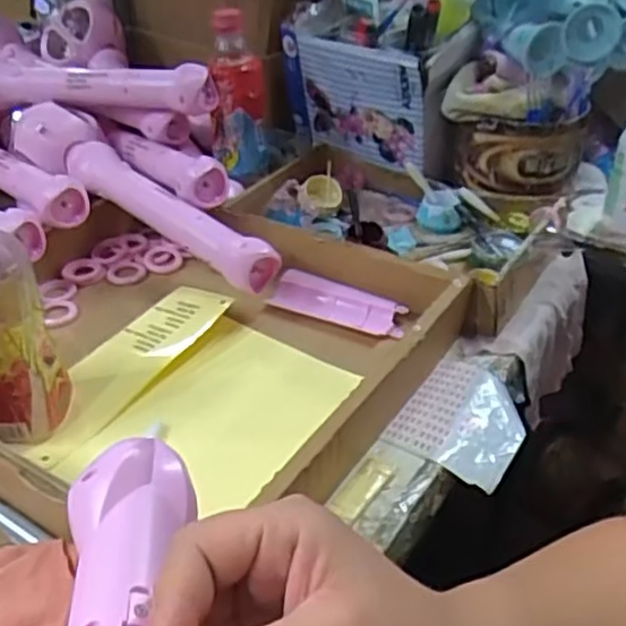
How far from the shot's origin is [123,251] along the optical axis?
2.393ft

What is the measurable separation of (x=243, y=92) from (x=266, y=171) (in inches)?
3.87

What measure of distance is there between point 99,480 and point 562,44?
0.616m

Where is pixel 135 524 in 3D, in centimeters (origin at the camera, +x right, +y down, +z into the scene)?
(-6.5, 7.8, 27.0)

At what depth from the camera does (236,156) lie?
2.554 feet

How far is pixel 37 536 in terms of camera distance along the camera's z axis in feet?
1.450

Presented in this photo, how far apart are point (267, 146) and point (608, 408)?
556 millimetres

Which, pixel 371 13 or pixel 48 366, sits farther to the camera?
pixel 371 13

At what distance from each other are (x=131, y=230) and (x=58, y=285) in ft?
0.340

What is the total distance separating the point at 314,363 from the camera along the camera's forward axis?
592mm

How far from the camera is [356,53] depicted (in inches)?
29.59

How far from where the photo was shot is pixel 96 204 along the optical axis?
73.4 centimetres

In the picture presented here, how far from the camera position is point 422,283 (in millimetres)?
637

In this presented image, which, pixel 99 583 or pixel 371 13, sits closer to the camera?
pixel 99 583

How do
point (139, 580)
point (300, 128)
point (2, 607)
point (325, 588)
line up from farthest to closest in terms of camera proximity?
point (300, 128) → point (2, 607) → point (139, 580) → point (325, 588)

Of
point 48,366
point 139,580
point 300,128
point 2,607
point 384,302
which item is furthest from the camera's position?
point 300,128

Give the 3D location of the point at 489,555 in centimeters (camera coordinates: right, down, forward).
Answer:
(23.2, 31.8, 97.6)

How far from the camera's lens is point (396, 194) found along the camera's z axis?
0.834 meters

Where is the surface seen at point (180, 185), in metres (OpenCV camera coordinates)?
(-0.124, -0.120, 0.683)

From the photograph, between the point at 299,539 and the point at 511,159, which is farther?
the point at 511,159

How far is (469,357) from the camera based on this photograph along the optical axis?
609 mm

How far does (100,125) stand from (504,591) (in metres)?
0.634

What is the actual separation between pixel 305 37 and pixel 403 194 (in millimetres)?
200
